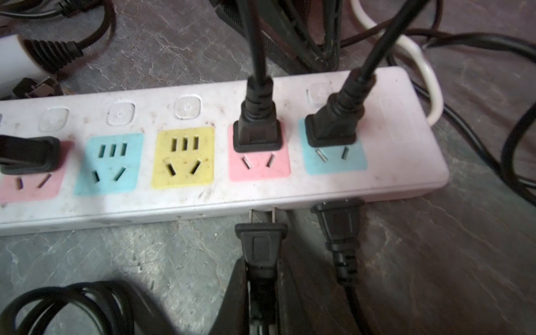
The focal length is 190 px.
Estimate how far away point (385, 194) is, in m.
0.105
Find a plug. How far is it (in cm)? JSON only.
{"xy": [330, 126], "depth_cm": 9.3}
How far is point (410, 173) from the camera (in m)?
0.102
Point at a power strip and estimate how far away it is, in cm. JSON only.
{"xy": [151, 165], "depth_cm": 10.4}
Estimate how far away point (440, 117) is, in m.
0.144
